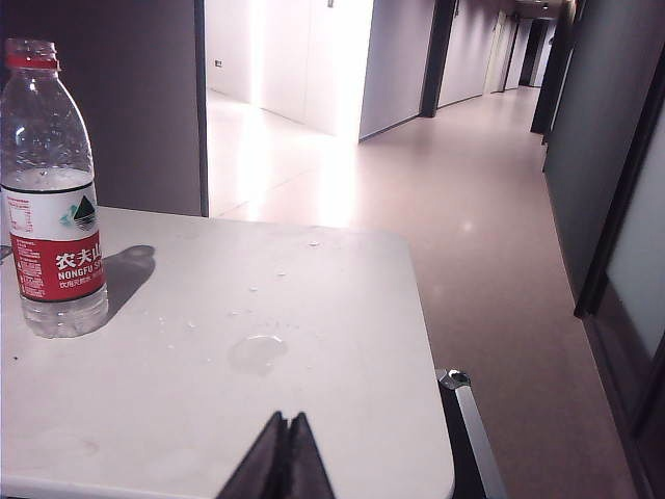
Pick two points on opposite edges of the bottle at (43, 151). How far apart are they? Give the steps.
Real size ≈ 23.0 cm
Endpoints: (31, 39), (64, 336)
Apparent size = √((64 − 31)² + (336 − 39)²) = 299 px
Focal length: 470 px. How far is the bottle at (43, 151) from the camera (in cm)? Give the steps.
Distance = focal length × real size ÷ apparent size = 470 × 23.0 ÷ 299 = 36.2 cm
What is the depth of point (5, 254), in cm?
52.9
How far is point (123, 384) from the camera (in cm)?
35.4
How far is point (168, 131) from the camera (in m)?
2.509
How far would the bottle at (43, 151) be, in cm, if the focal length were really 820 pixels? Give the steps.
Distance = focal length × real size ÷ apparent size = 820 × 23.0 ÷ 299 = 63.1 cm
